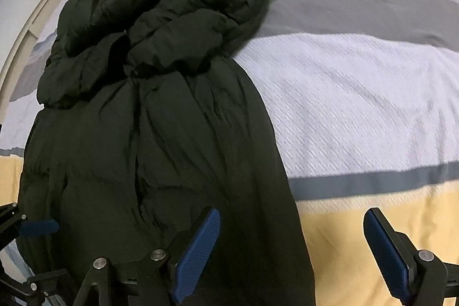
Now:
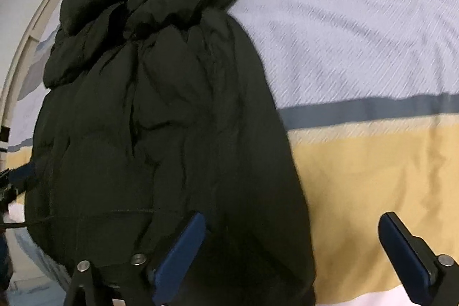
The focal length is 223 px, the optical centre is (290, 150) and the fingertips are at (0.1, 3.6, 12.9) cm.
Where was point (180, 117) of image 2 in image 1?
[190, 183]
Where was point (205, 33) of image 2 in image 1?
[214, 87]
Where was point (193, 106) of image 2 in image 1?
[203, 173]
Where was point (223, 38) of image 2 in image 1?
[234, 101]
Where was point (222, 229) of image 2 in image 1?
[234, 292]
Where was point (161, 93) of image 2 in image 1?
[168, 151]
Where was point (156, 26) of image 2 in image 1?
[160, 68]
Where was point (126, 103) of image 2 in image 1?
[130, 155]
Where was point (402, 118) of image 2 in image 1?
[402, 190]
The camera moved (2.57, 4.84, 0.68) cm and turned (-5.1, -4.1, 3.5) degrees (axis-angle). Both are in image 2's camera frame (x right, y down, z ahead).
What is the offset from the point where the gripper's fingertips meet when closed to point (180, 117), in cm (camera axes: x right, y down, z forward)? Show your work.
In image 1: (190, 183)
Lens distortion: too large to triangulate
Estimated depth ≈ 18.7 cm
Right of the camera ≈ -10.2 cm
Down from the camera ≈ -3.1 cm
Offset = (right, down, depth) - fingertips = (-10.2, -3.1, 18.7) - (0.1, 3.6, 12.9) = (-10.3, -6.7, 5.8) cm
If I closed now, would that point be between the fingertips? no
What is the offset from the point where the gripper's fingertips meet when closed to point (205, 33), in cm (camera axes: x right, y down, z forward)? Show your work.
In image 1: (214, 87)
Lens distortion: too large to triangulate
Estimated depth ≈ 20.2 cm
Right of the camera ≈ -9.2 cm
Down from the camera ≈ -12.6 cm
Offset = (right, down, depth) - fingertips = (-9.2, -12.6, 20.2) - (0.1, 3.6, 12.9) = (-9.3, -16.2, 7.3) cm
If I closed now, would that point be between the fingertips? no
